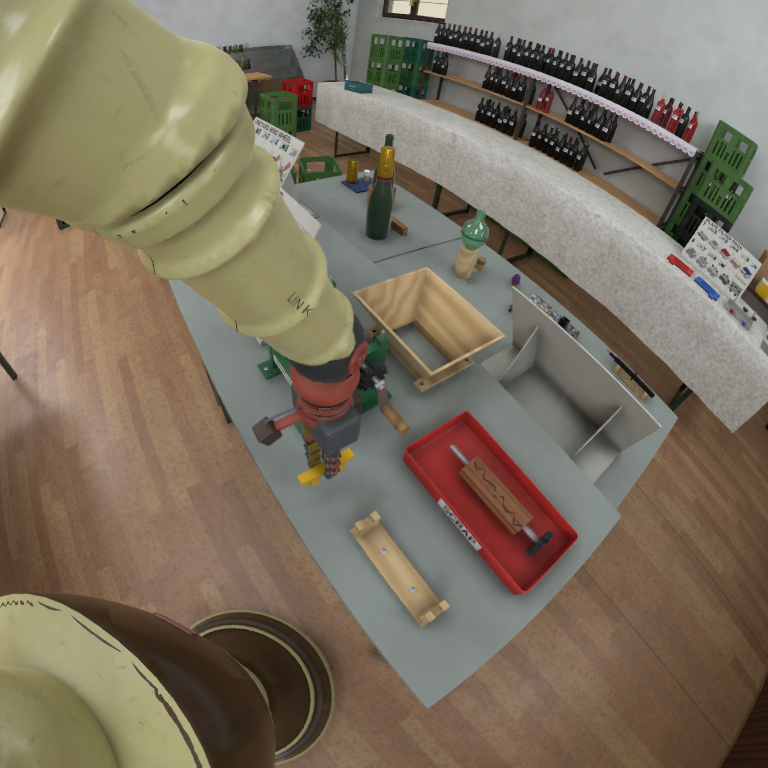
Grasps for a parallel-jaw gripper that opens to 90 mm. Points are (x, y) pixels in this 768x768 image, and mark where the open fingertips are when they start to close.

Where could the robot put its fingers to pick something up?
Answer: [[382, 590], [419, 561]]

